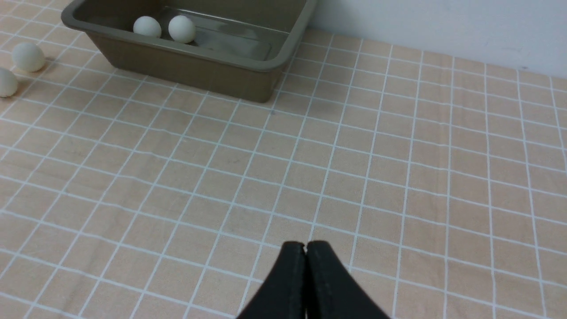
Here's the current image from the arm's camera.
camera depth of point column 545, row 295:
16.1 inches
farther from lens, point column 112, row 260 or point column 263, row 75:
point column 263, row 75
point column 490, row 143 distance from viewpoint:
20.9 inches
